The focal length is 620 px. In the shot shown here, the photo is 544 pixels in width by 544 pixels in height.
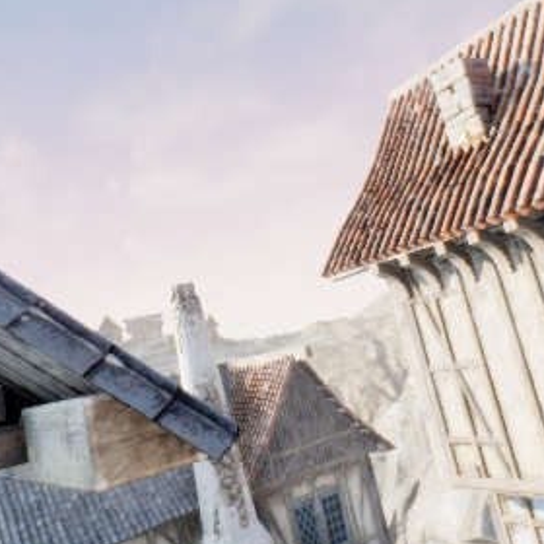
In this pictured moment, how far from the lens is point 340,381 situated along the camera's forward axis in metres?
60.3

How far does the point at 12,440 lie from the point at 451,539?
3919 cm

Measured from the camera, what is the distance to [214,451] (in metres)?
1.84

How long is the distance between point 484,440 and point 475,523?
3225 cm

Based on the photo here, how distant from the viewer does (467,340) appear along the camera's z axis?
7.96 meters

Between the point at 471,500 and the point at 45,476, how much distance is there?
3980 centimetres

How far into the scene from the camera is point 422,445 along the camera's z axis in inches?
1712

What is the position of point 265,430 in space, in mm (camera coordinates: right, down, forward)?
(-256, 3786, 15423)

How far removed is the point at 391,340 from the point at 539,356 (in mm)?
63199

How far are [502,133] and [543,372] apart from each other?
112 inches

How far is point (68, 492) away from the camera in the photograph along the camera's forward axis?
44.5ft

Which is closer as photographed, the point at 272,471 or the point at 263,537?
the point at 263,537

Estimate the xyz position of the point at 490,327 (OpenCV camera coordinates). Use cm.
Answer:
(250, 62, 766)

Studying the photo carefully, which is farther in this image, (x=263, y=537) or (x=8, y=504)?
(x=263, y=537)

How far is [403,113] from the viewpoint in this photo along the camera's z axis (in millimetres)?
10415

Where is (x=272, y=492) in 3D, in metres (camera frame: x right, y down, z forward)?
(-0.07, 5.25, 15.45)

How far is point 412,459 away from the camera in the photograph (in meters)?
43.8

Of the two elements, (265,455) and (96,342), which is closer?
(96,342)

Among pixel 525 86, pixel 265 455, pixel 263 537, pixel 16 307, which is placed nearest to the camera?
pixel 16 307

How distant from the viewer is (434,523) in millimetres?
38249

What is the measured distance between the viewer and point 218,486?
46.0 ft

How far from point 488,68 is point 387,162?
2.02 meters

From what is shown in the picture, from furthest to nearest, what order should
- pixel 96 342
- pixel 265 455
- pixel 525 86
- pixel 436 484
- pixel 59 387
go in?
pixel 436 484, pixel 265 455, pixel 525 86, pixel 59 387, pixel 96 342
